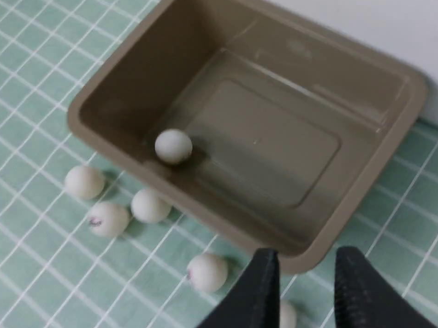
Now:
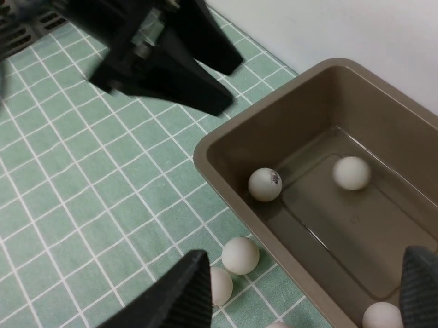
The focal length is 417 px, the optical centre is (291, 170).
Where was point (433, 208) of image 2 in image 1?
[330, 107]
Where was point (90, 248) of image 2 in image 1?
[12, 239]
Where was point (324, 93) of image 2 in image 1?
[191, 18]
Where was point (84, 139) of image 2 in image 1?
out of view
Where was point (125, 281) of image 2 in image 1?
[54, 260]
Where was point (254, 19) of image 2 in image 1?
out of view
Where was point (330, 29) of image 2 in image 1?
out of view
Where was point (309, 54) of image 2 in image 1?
out of view
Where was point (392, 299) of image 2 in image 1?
[304, 204]
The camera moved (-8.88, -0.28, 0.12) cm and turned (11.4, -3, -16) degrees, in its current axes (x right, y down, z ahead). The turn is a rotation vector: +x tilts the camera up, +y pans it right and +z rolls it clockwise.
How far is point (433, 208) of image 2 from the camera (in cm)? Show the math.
Same point in image 1: (330, 107)
Lens distortion: small
Without the rotation = (330, 107) rotated by (-11.4, 3, 16) degrees = (356, 205)
Parallax in x = 356 − 433 = -77 px
Pixels from centre = 356 − 291 = 65 px
Depth = (focal length × move right − pixels from centre × move ahead) / parallax = (417 × (-8.88) − 65 × 0.12) / (-77) = (-3702.96 − 7.8) / (-77) = -3710.76 / (-77) = 48.2 cm
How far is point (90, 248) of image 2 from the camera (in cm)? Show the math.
Same point in image 1: (12, 239)
Lens distortion: small
Without the rotation = (12, 239) rotated by (-11.4, 3, 16) degrees = (14, 244)
Parallax in x = 14 − 90 = -76 px
Pixels from centre = 14 − 291 = -277 px
Depth = (focal length × move right − pixels from centre × move ahead) / parallax = (417 × (-8.88) − (-277) × 0.12) / (-76) = (-3702.96 − (-33.24)) / (-76) = -3669.72 / (-76) = 48.3 cm
